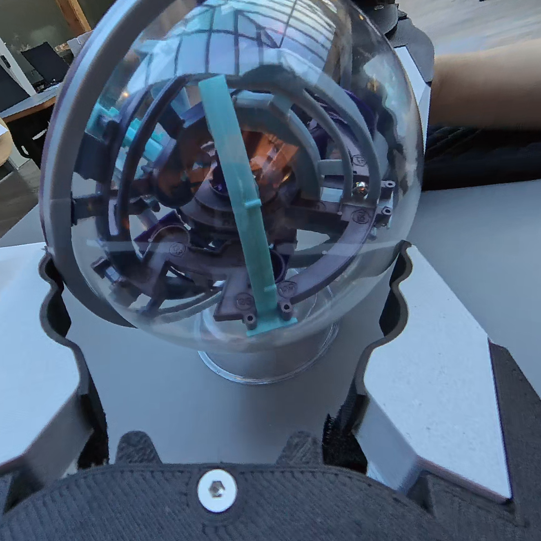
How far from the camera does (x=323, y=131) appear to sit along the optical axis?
0.348ft

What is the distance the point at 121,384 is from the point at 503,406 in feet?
0.776

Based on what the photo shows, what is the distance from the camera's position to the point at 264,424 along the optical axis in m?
0.197

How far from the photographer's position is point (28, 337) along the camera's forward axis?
7.5 cm

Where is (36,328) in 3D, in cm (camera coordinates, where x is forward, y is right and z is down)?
(7.7, -6.1, 1.5)

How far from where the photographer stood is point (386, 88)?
114 millimetres

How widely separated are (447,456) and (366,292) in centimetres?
7.6

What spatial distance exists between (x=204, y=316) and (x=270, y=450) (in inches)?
4.40

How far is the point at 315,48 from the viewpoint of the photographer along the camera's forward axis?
10.0 cm

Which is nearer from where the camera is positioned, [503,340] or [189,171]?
[189,171]

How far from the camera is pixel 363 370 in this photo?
77mm

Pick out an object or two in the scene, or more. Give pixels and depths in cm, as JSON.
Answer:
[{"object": "black padded mat", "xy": [514, 158], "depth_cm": 29.2}, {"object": "maze ball", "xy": [230, 141], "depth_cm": 8.8}, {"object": "forearm", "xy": [522, 73], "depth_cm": 27.9}, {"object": "grey table", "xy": [522, 294], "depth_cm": 22.5}, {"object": "small steel ball", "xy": [360, 185], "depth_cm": 11.4}]

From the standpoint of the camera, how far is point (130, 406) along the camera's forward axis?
22.3 centimetres

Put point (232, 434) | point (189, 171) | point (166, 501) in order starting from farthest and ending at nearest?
point (232, 434) > point (189, 171) > point (166, 501)

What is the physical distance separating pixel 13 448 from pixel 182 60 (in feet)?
0.323

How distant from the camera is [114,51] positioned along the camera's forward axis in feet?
0.260

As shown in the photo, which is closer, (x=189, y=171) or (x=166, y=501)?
(x=166, y=501)

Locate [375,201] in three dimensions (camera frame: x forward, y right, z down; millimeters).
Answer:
(119, 35, -24)
